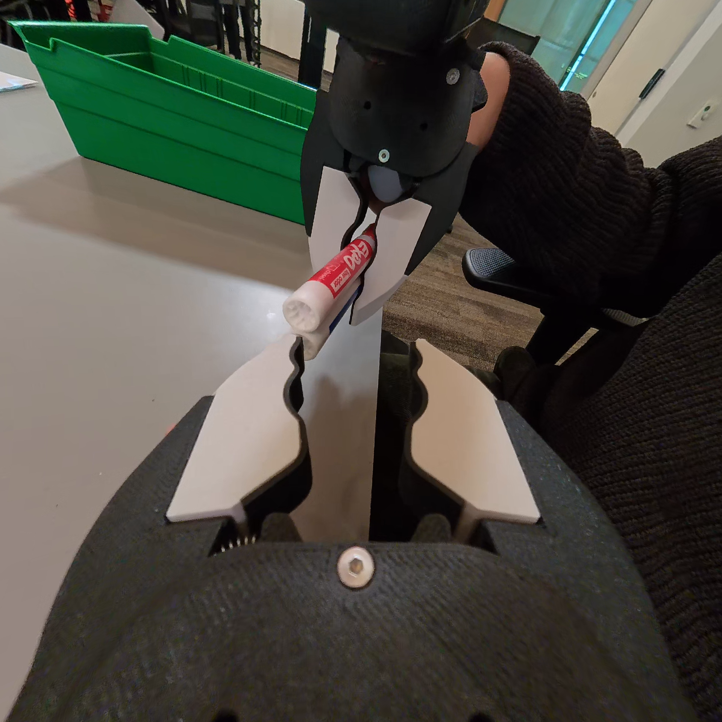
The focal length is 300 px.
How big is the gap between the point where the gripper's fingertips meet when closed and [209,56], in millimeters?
532

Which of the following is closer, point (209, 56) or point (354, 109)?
point (354, 109)

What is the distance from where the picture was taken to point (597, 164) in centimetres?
23.2

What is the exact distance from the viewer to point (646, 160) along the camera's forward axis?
2171 mm

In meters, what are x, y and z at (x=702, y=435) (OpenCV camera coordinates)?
(0.183, 0.040, 0.163)

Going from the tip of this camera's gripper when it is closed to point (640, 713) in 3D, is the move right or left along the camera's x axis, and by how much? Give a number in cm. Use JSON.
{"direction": "right", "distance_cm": 3.6}

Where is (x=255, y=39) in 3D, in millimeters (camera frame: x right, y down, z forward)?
(-1217, -3725, 3507)

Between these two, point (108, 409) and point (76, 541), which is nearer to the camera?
point (76, 541)

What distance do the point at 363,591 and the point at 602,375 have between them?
0.266 m

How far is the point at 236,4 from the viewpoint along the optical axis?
9.437 ft

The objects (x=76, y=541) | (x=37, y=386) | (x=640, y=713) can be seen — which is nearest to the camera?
(x=640, y=713)

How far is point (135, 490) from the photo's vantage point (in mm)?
66

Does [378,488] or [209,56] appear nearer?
[378,488]

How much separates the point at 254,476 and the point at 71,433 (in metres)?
0.166

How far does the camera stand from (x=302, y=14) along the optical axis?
13.165ft

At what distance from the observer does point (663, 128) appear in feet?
6.722

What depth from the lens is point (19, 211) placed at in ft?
0.862

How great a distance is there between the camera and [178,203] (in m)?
0.339

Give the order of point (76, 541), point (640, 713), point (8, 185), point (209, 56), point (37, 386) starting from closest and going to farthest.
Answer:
point (640, 713), point (76, 541), point (37, 386), point (8, 185), point (209, 56)

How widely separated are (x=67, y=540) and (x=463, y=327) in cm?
162.2

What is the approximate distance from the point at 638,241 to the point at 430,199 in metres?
0.224

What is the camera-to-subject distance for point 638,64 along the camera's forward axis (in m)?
2.224

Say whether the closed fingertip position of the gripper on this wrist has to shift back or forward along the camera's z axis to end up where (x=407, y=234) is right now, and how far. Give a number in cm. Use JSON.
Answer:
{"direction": "forward", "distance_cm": 3.1}

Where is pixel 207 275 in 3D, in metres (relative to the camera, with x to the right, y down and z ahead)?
(-0.140, -0.078, 0.276)

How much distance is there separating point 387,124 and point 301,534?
22.0 centimetres

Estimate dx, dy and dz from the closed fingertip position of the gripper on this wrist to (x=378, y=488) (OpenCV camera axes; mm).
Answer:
(13, 94, 57)

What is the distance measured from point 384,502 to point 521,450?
141 mm
